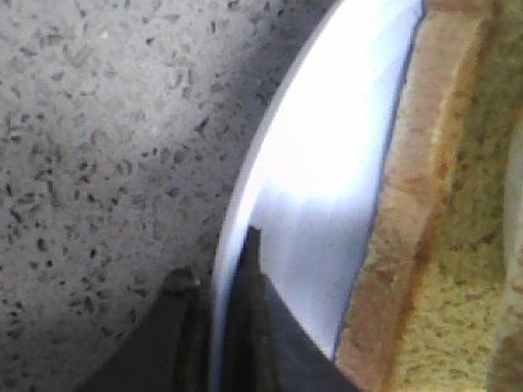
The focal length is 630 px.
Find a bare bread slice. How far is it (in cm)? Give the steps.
Location: (418, 334)
Edge pixels: (383, 186), (502, 207)
Apparent size = √((502 - 383)² + (207 - 186)²) = 121 px
True size ≈ 2.8 cm
Depth = focal length · true size / apparent size = 630 · 2.8 / 121 = 14.6 cm
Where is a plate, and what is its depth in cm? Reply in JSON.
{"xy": [307, 185], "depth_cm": 14.6}
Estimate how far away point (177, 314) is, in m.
0.099
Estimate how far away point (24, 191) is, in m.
0.127
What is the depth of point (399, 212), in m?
0.147
